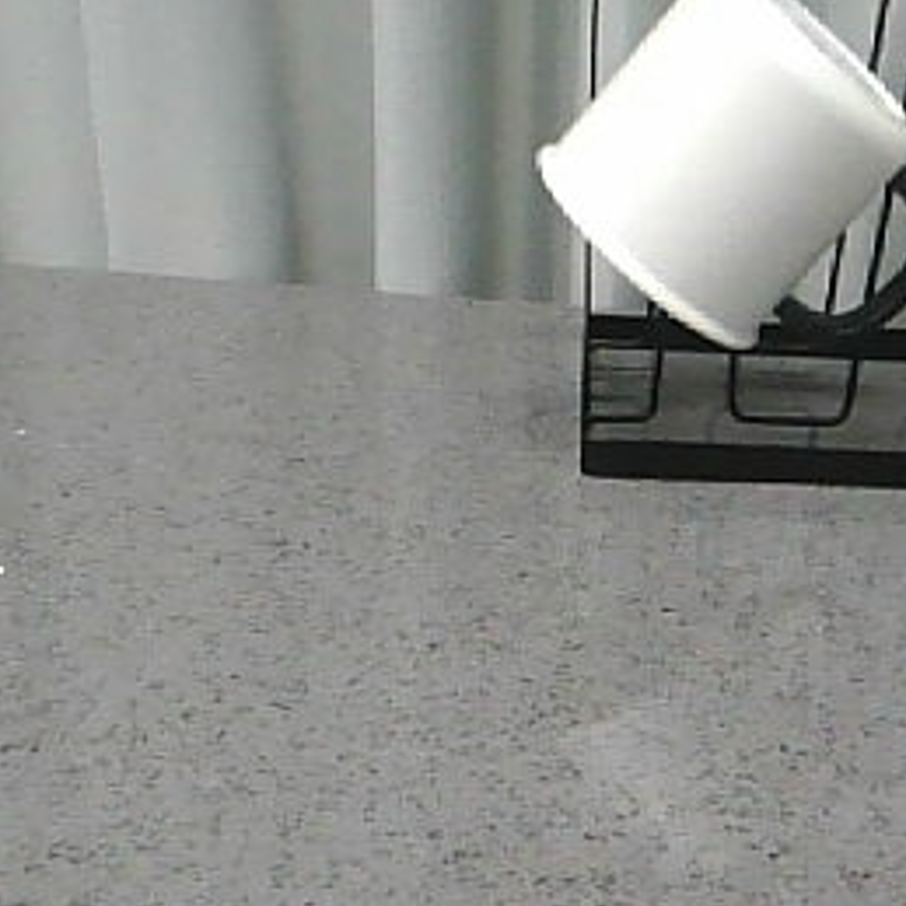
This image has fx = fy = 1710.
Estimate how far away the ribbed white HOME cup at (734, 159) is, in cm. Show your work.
Physical size ≈ 8.3 cm
Opposite edges: (627, 64), (829, 243)
Size in the image = √((829 − 627)² + (243 − 64)²) = 270 px
Depth = focal length × physical size ÷ size in the image = 1710 × 8.3 ÷ 270 = 52.6 cm
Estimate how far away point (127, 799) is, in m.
0.421
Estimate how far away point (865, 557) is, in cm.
55.6
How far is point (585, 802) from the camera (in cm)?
42.9
